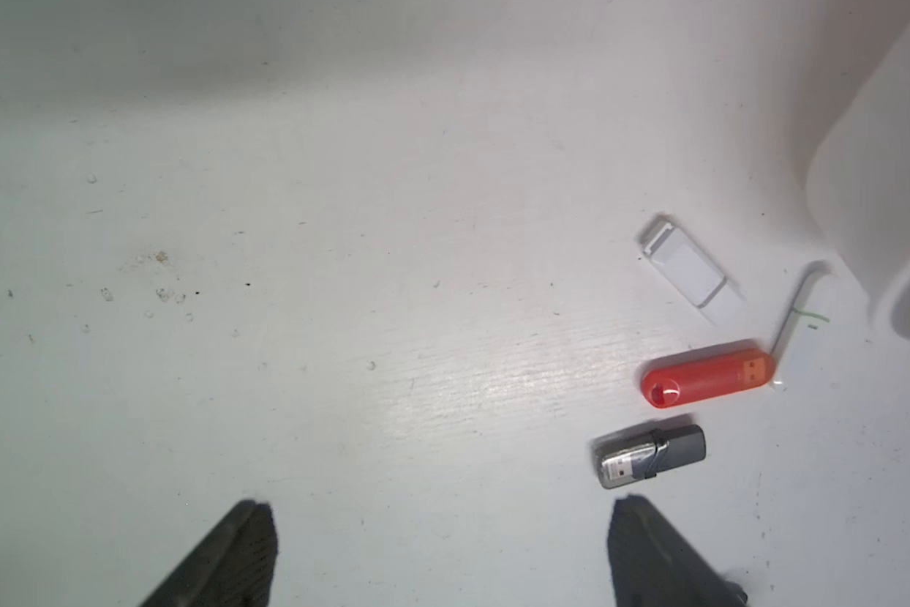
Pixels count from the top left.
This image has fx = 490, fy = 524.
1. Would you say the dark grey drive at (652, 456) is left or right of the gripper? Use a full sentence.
The dark grey drive at (652, 456) lies to the gripper's right.
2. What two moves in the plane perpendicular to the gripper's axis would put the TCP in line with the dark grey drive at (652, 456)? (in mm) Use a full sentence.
The in-plane displacement from the gripper axis to the dark grey drive at (652, 456) amounts to 98 mm right and 106 mm down.
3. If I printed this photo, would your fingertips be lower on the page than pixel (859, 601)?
No.
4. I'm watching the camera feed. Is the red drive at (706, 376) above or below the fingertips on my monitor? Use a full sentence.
The red drive at (706, 376) appears above the fingertips in the photo.
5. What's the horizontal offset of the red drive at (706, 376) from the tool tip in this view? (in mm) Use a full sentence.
Measured left/right from the fingertips, the red drive at (706, 376) sits 122 mm right.
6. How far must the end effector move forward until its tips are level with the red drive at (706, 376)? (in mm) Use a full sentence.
The approach depth from the fingertips to the red drive at (706, 376) is about 119 mm.
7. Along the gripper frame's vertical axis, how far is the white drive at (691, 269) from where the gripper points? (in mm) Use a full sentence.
The gripper's vertical error to the white drive at (691, 269), expressed in its own frame, is 23 mm down.
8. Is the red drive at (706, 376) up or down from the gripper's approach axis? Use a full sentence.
In the gripper frame, pointing straight at the red drive at (706, 376) requires the gripper to move down.
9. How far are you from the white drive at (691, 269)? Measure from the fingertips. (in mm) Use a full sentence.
The straight-line distance between the gripper tips and the white drive at (691, 269) is 174 mm.
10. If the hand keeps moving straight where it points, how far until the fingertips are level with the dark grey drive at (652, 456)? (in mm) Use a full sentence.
Projected onto the approach axis, the distance from the fingertips to the dark grey drive at (652, 456) comes to 107 mm.
